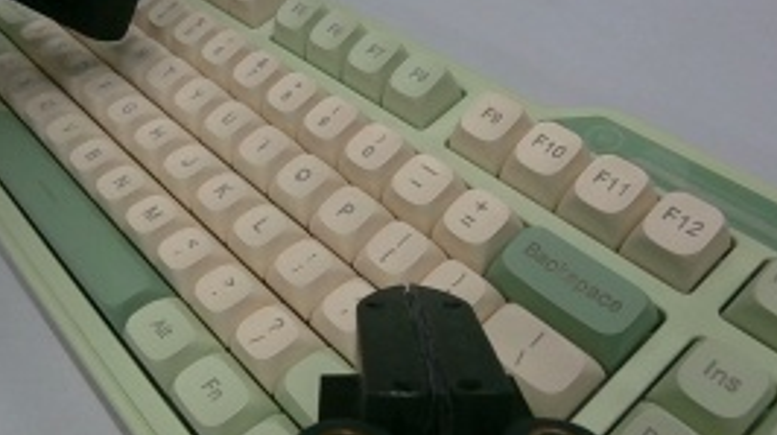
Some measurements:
As the crow flies, the long space bar seen at (48,211) to the wide backspace key seen at (573,296) is 15 cm.
